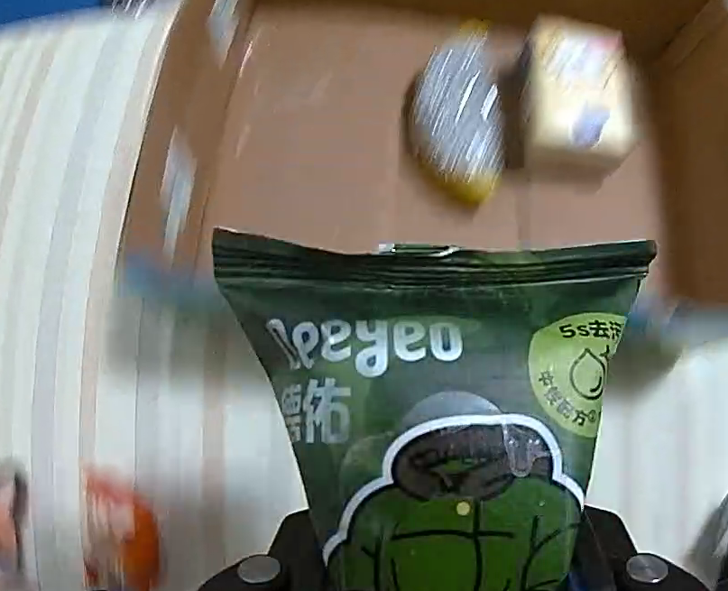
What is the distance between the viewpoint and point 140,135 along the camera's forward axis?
34.6 cm

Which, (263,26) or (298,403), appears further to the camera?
(263,26)

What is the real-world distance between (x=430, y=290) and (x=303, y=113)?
0.286m

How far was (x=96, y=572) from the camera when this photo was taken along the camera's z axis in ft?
0.882

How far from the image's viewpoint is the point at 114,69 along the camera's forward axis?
35.9cm

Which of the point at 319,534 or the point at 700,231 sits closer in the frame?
the point at 319,534

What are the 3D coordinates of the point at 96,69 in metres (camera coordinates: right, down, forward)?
(-0.205, -0.167, 0.359)

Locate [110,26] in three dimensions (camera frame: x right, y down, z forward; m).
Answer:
(-0.206, -0.209, 0.370)

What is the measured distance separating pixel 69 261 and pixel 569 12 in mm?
379

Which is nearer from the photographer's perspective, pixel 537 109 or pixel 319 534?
pixel 319 534

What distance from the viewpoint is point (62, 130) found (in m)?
0.346

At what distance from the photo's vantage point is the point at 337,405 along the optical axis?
0.260 feet

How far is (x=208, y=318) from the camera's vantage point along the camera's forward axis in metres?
0.318

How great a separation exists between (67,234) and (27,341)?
7.3cm

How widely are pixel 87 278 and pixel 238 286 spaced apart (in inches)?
11.23

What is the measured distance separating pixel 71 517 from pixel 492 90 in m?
0.370

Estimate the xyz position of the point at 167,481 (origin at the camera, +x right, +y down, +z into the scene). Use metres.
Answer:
(-0.116, 0.105, 0.296)

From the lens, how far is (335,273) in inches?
3.19

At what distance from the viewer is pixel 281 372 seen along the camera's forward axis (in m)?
0.082

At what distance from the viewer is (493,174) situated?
0.331 metres

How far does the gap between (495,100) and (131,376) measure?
278mm
